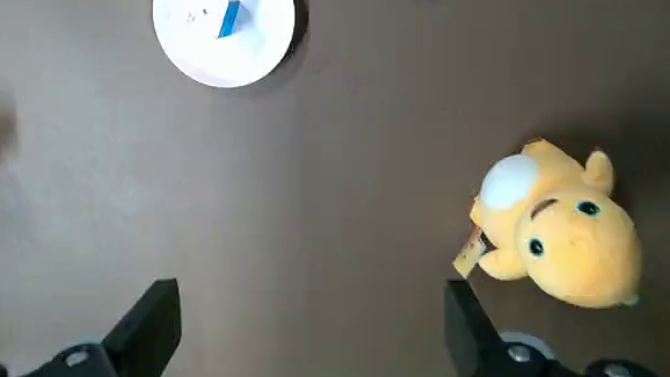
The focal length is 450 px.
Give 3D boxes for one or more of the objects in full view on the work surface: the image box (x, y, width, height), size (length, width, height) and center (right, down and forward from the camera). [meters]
yellow plush toy: [454, 139, 187, 168], [0.185, 0.117, 0.229], [0.228, 0.044, 0.513] m

